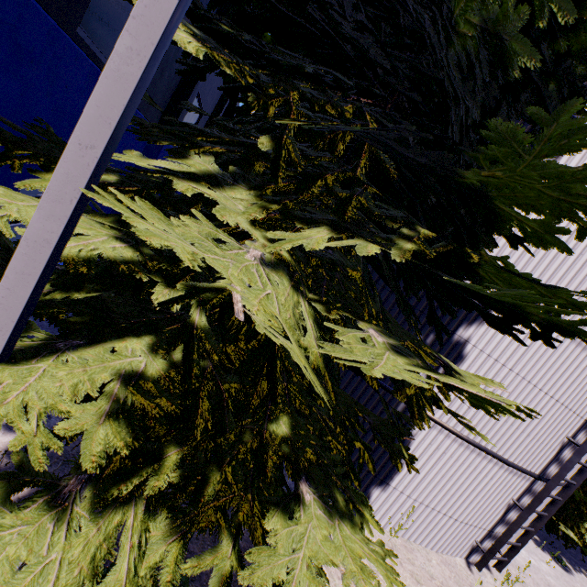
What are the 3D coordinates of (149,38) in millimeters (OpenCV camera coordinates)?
(-847, -1498, 1721)

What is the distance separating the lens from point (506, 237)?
172 inches

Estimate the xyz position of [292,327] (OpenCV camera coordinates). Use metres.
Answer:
(-0.01, 0.23, 1.97)

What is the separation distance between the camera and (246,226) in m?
2.62

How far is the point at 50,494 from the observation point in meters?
2.49

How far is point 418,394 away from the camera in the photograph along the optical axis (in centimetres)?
336

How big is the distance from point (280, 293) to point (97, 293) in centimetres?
319

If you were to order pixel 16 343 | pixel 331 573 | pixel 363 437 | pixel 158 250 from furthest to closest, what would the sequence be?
1. pixel 363 437
2. pixel 331 573
3. pixel 158 250
4. pixel 16 343

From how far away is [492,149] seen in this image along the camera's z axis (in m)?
2.03

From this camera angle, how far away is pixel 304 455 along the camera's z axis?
3307 millimetres

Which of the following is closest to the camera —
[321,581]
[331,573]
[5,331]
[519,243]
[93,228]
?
[5,331]

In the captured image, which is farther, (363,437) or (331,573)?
(363,437)

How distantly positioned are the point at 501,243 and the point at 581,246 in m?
1.49

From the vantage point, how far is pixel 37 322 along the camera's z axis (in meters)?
6.16

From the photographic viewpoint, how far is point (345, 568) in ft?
7.95

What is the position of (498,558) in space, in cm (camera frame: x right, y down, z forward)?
(500, 645, 716)

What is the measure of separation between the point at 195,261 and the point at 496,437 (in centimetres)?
776

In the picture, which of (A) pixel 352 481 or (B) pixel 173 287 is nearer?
(B) pixel 173 287

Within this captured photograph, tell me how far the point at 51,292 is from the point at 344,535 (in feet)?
15.4

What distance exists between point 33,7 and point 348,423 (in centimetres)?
764

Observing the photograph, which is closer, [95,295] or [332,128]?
[332,128]

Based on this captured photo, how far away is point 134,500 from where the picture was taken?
2.88 meters

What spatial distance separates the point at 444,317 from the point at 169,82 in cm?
1098
